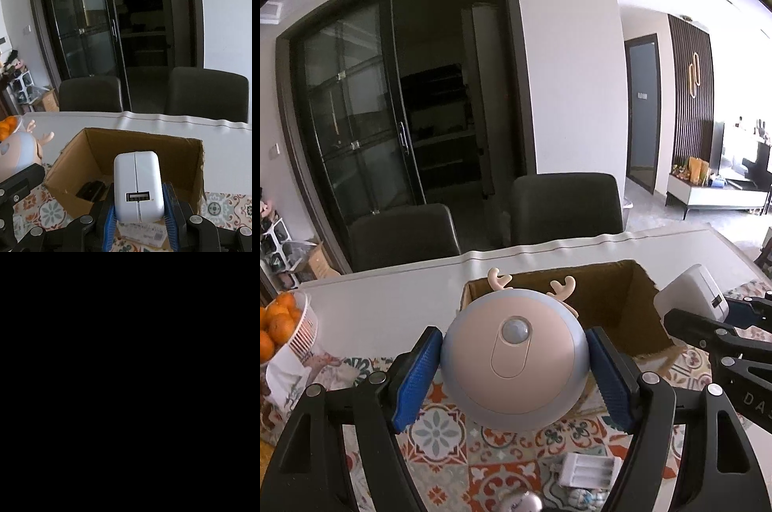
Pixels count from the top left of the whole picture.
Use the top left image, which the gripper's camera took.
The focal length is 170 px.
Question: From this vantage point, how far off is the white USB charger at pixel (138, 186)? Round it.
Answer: 4 inches from the camera.

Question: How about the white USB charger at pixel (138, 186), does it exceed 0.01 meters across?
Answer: yes

